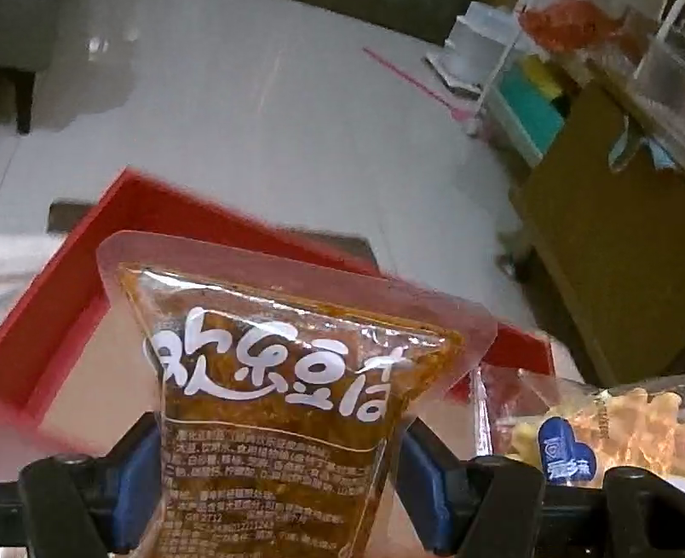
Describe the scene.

A black two-fingered gripper holds a clear sealed pouch of brown sauce or paste with white lettering, above an open red-sided box. To the right is a clear packet of pale yellow, wavy snacks with a blue heart-shaped label. Behind them are a shiny pale tiled floor and some cluttered shelving.

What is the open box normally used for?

Holding or storing things

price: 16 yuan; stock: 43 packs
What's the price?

16 yuan

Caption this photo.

Gripper lifting a sealed food pouch

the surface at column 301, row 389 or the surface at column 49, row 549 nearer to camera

The surface at column 49, row 549.

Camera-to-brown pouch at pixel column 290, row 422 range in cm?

13.1 cm.

